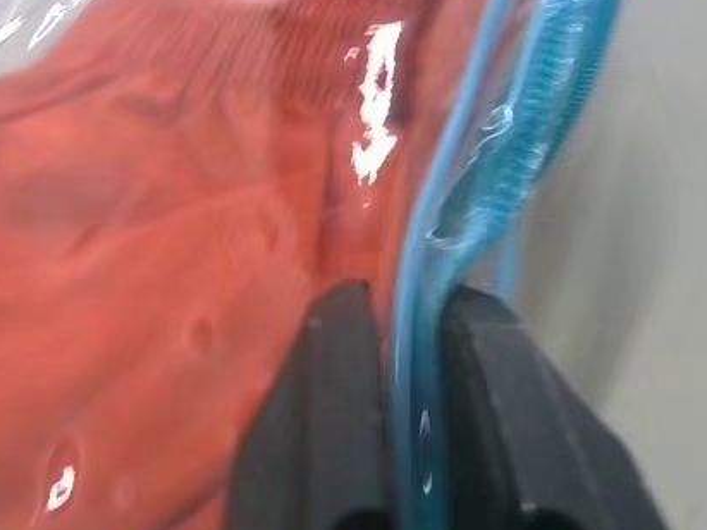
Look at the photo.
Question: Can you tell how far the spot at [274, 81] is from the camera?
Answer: 15.2 centimeters.

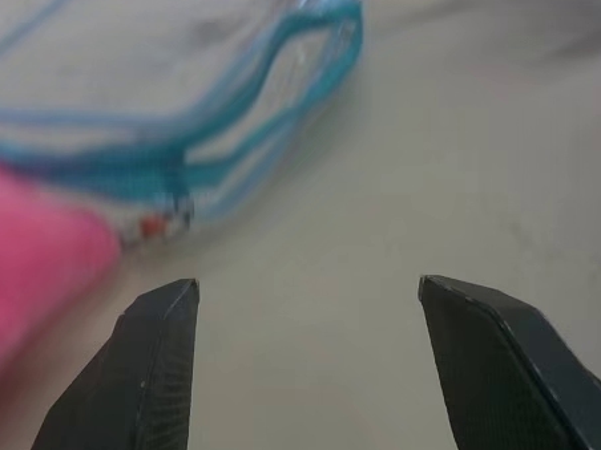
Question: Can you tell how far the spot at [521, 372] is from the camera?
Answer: 6.7 centimeters.

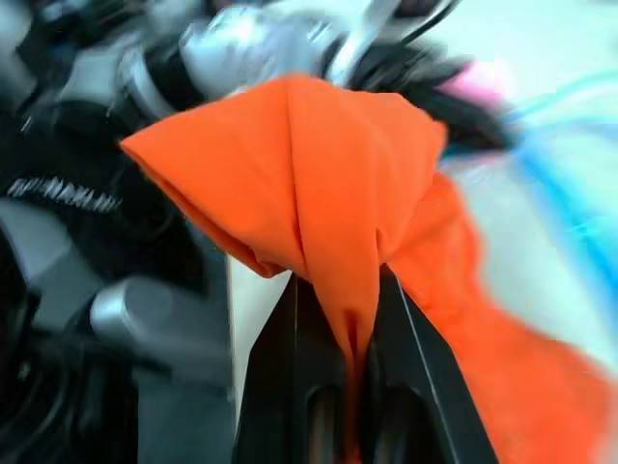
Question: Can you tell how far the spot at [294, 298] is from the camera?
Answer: 6.5 centimeters.

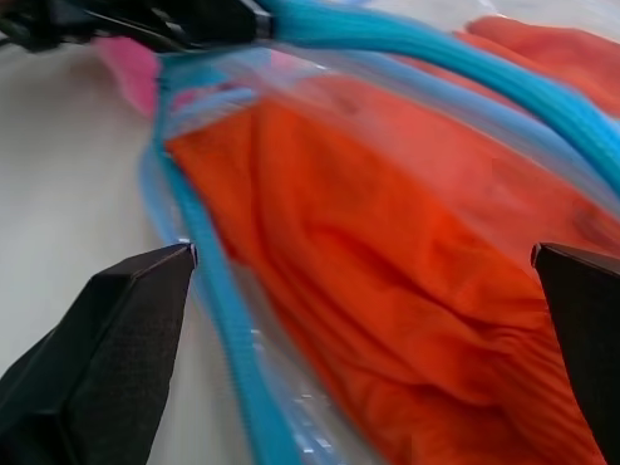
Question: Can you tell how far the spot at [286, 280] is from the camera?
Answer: 14.4 centimeters.

